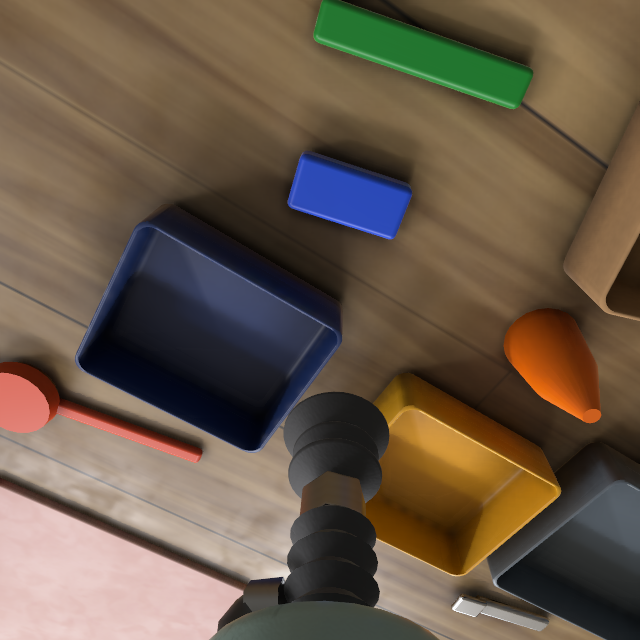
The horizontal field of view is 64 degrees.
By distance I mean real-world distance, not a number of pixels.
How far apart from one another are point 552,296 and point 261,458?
256 mm

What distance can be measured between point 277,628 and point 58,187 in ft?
1.104

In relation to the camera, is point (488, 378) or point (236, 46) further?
point (488, 378)

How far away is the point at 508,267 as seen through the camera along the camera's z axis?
1.119ft

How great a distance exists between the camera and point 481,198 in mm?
321

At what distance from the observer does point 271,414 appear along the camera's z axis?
38.1 cm

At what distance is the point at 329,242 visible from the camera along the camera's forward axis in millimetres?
339

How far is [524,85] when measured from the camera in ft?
0.914

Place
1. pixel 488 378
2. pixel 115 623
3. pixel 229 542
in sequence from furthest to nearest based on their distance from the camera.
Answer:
pixel 115 623 → pixel 229 542 → pixel 488 378

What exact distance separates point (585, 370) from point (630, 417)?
124 mm

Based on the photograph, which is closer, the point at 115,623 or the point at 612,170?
the point at 612,170

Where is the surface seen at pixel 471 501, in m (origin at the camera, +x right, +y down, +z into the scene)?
(0.127, 0.153, 0.434)

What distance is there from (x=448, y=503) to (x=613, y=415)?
0.485ft

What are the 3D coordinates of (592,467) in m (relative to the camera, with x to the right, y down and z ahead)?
(0.203, 0.110, 0.385)

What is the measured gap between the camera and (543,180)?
314mm

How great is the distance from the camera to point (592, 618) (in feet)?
1.490

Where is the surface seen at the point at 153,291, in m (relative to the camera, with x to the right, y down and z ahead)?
(-0.115, -0.020, 0.358)

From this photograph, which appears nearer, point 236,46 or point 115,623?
point 236,46

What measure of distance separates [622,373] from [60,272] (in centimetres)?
40.6

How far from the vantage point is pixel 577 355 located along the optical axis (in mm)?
313

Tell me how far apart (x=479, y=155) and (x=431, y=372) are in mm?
156

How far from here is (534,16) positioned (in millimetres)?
276

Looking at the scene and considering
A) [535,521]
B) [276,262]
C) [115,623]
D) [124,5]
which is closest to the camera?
[124,5]
